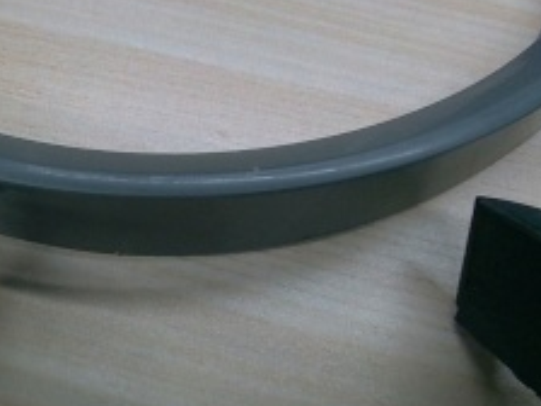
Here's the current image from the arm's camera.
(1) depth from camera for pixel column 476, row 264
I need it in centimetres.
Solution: 9.2 centimetres
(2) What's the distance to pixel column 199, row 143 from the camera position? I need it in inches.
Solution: 4.5 inches
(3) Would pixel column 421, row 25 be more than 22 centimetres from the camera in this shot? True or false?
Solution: false
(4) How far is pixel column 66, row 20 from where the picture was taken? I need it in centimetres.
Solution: 12.3 centimetres
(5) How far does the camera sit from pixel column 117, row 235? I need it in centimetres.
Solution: 8.4 centimetres
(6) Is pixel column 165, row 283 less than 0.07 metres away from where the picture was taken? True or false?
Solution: false
